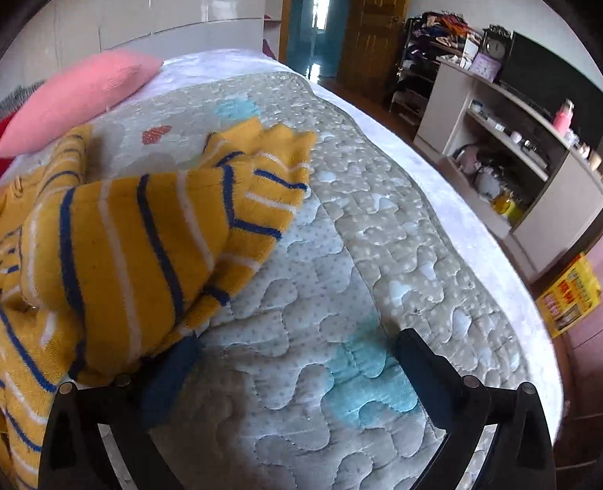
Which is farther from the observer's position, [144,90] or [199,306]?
[144,90]

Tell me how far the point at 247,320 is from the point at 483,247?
0.182 metres

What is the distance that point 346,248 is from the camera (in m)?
0.140

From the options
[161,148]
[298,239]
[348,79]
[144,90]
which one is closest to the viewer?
[298,239]

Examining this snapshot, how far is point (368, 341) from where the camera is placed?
0.106 m

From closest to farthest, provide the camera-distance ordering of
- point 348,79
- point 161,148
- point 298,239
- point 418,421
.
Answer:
point 418,421
point 298,239
point 161,148
point 348,79

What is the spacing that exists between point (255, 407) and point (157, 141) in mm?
283

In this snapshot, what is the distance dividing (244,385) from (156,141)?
0.272m

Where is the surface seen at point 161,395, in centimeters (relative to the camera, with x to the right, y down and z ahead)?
(-4.9, 5.2, 6.2)

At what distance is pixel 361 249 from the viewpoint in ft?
0.459

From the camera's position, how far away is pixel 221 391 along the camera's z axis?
8.7 centimetres

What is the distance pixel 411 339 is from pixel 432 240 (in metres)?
0.086

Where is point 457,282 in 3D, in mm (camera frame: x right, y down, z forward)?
(101, 22, 131)

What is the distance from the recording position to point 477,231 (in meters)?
0.166

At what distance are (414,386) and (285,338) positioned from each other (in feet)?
0.205

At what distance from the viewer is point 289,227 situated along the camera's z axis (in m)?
0.147

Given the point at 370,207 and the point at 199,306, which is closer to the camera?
the point at 199,306

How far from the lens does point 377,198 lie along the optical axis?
0.566ft

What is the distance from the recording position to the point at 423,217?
164mm

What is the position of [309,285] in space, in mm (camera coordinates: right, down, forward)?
(4, 21, 123)

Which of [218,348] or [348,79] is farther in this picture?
[348,79]

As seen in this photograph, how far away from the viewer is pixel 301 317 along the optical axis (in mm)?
112

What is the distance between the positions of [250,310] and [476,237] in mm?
181
